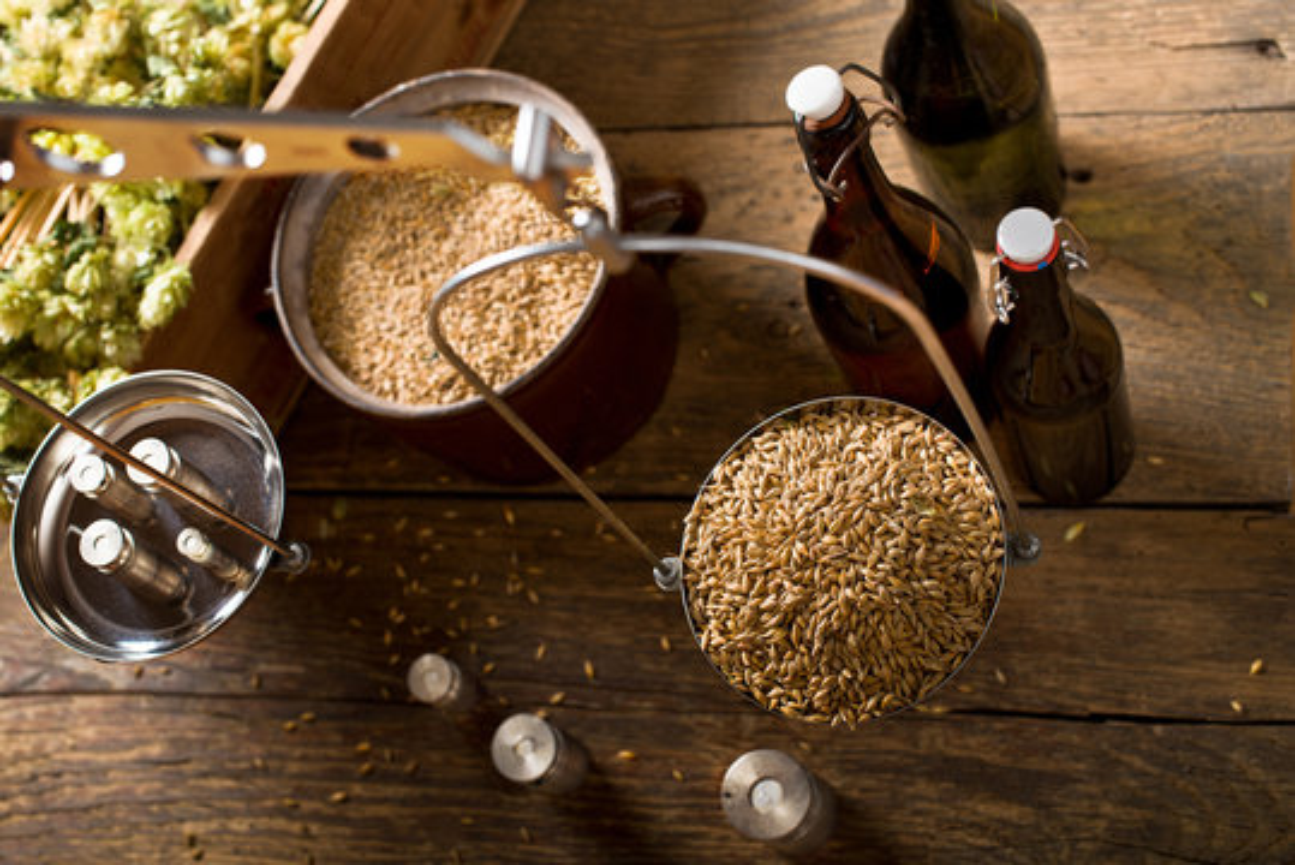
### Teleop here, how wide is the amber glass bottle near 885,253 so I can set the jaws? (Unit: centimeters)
approximately 7.1 cm

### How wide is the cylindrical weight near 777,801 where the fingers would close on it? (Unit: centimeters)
approximately 3.9 cm

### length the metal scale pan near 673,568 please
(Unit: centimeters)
approximately 24.9 cm

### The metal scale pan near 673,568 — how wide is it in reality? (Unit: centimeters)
approximately 15.3 cm

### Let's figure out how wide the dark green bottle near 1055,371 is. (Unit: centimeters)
approximately 5.9 cm

